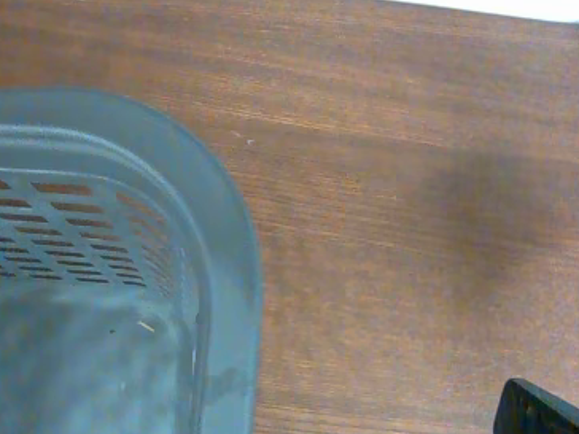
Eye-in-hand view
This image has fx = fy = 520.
Checking the point at 45,115 against the point at 307,69, the farther from the camera turns out to be the point at 307,69.
As far as I can tell, the point at 99,417 is 39 centimeters from the camera.
The distance separating the point at 150,428 and the point at 307,69 is roughly 35 centimeters.
The estimated depth of the point at 417,37 from the camera is 53 centimeters.
The point at 358,333 has a depth from the camera of 44 centimeters.
The range from the camera to the point at 150,428 is 39 centimeters.
Measured point to point, the point at 417,37 and the point at 72,371 are 44 centimeters apart.
